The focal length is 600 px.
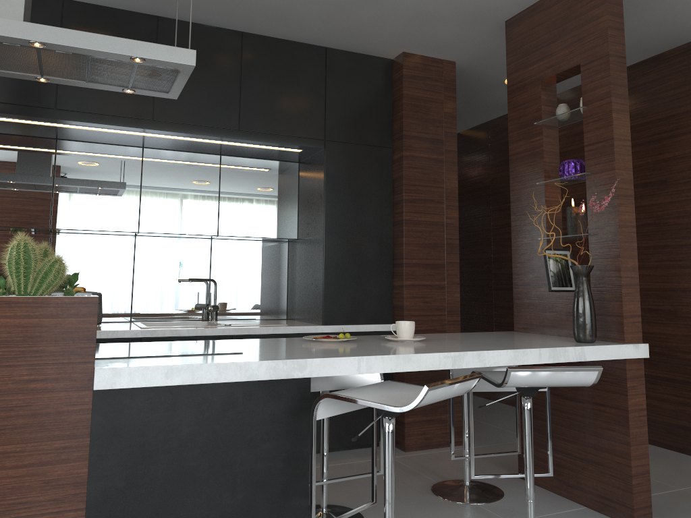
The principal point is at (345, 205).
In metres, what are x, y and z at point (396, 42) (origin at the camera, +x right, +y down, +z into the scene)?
(0.33, -1.05, 3.83)

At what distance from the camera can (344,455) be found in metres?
3.55

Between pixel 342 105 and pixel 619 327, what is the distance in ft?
6.97

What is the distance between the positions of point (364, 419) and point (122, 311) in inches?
66.0

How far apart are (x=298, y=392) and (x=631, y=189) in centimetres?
176

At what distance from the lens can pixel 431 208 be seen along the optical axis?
3.91m

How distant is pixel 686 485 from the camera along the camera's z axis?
3.05 meters

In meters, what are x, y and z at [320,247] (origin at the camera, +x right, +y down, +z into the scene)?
(-0.16, 0.26, 3.76)

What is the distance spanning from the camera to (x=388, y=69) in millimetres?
4069

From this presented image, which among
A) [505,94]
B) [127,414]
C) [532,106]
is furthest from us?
[505,94]

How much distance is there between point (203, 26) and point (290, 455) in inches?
99.3

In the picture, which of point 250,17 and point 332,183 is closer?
point 250,17

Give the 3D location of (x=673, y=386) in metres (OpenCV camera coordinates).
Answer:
(2.05, 1.13, 3.73)

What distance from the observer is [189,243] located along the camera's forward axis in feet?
13.3

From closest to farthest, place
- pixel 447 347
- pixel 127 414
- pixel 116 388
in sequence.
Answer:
pixel 116 388
pixel 127 414
pixel 447 347

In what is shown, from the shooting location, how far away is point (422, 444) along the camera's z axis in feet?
12.1

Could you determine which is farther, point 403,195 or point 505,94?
point 505,94

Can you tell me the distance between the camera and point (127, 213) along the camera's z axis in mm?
3713

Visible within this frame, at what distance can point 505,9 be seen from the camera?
335 cm

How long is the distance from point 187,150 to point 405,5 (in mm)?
1651

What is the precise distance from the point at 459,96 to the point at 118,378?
3.80 m

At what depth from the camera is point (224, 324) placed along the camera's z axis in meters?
3.56
